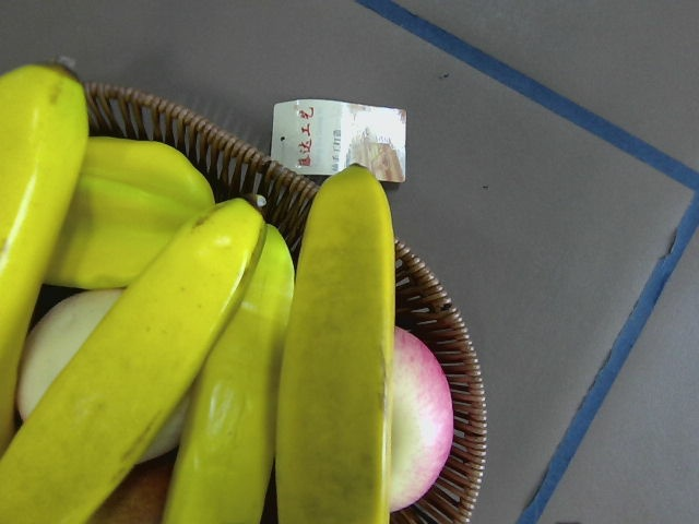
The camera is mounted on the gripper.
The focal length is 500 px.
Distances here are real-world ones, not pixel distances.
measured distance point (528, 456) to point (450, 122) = 18.8 centimeters
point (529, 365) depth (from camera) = 27.7 centimeters
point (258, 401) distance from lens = 18.1 centimeters
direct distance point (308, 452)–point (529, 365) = 16.2 centimeters
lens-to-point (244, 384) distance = 18.0 centimeters
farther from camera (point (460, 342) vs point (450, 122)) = Point (450, 122)
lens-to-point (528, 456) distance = 27.7 centimeters
